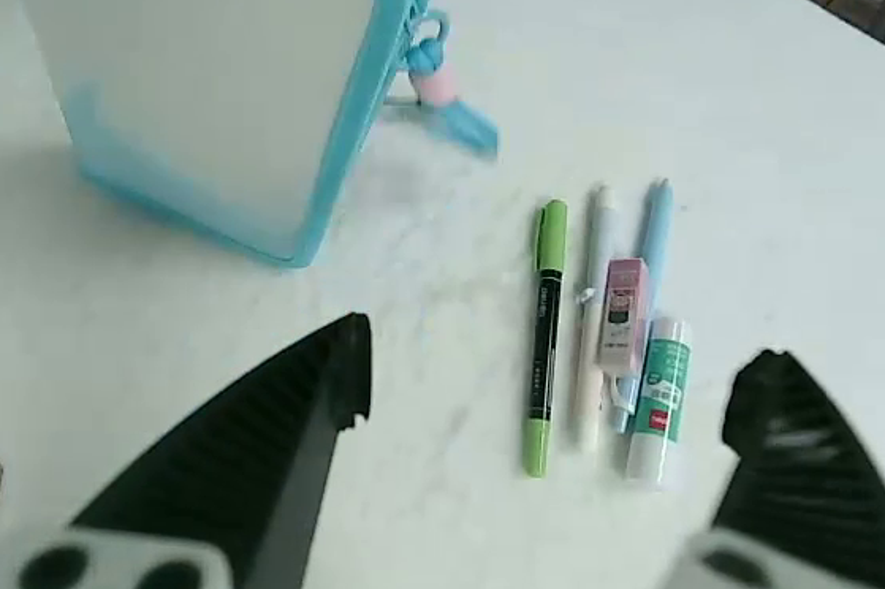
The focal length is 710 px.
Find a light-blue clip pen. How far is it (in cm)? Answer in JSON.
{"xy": [660, 203], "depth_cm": 40.7}
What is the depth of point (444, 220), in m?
0.39
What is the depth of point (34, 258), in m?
0.36
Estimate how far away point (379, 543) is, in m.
0.32
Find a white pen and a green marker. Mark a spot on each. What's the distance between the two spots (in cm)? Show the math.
White pen: at (602, 228), depth ≈ 39.7 cm
Green marker: at (551, 224), depth ≈ 38.9 cm
Gap in the image plane ≈ 3.0 cm
Depth gap = 39.7 − 38.9 = 0.8 cm
Distance = √(gap in the image plane² + depth gap²) = √(3.0² + 0.8²) = 3.1 cm
